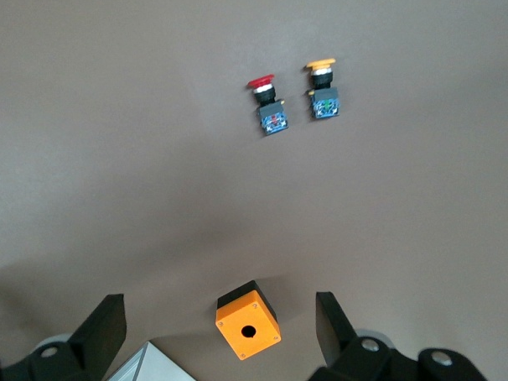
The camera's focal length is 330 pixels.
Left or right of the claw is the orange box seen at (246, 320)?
Right
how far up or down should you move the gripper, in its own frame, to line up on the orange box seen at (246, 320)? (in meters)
0.18 m down
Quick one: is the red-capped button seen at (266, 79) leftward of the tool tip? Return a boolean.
False
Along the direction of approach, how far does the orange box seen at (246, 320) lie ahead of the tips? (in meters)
0.29 m
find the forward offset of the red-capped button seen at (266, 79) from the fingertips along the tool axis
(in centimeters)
29 cm
